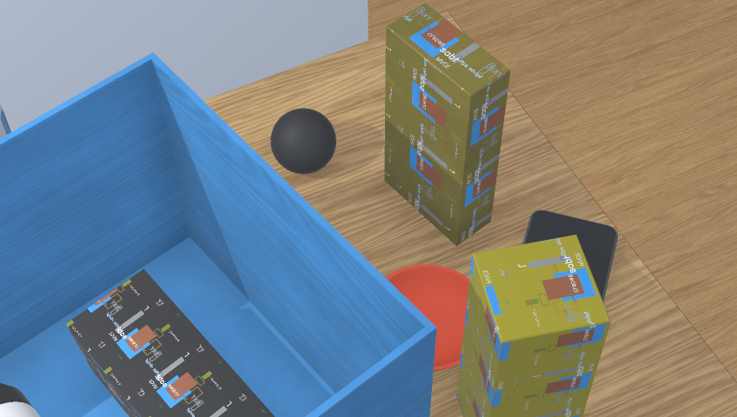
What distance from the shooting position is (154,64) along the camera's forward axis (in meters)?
0.848

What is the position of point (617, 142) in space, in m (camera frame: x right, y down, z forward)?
(0.444, -0.117, 2.128)

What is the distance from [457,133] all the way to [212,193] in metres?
0.191

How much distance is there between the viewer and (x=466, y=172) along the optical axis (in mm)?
938

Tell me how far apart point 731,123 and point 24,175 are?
5.245ft

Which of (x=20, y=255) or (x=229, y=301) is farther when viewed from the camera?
(x=229, y=301)

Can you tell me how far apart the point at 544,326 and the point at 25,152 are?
14.61 inches

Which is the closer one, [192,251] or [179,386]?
[179,386]

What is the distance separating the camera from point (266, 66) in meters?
1.430

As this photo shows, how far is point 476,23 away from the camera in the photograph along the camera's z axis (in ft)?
7.577

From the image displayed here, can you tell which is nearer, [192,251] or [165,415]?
[165,415]

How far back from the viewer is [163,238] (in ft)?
3.267

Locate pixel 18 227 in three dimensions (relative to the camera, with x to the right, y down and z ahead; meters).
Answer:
(-0.253, 0.014, 0.865)

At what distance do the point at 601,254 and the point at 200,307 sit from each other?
33.7cm

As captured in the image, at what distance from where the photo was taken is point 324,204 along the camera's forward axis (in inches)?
41.09

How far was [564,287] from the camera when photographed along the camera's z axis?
759 mm

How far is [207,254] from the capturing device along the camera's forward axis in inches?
39.64
